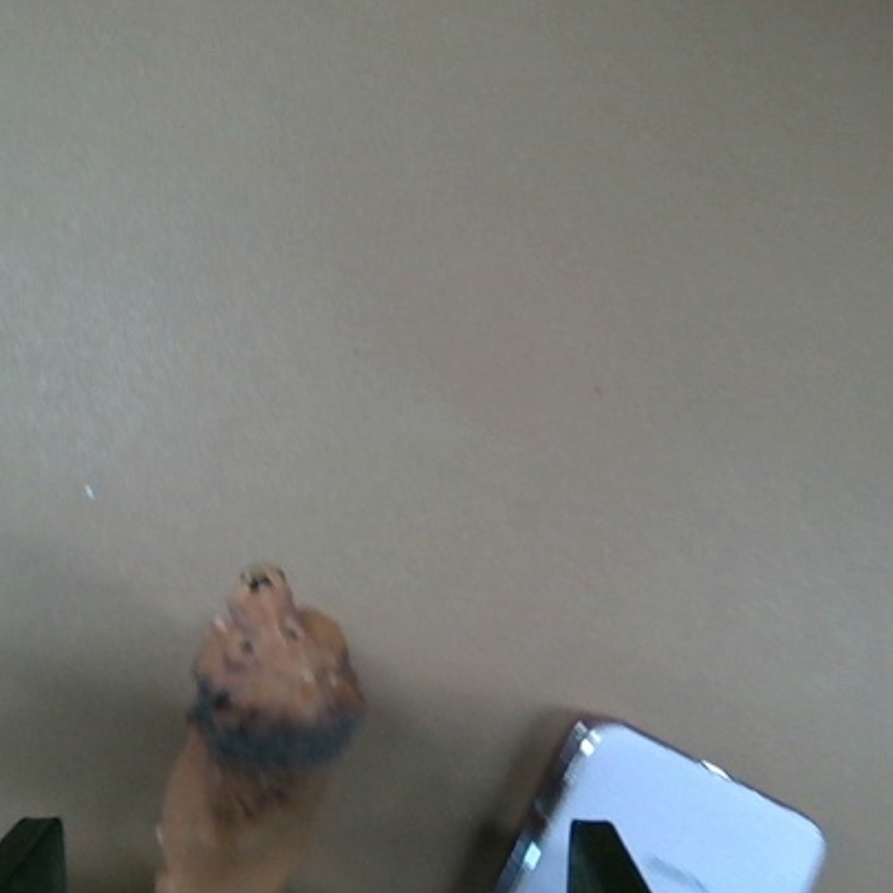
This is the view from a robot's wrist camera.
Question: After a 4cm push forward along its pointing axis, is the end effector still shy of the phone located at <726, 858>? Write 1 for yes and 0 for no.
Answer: 1

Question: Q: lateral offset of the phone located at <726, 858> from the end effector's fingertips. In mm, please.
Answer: For the phone located at <726, 858>: 102mm to the right.

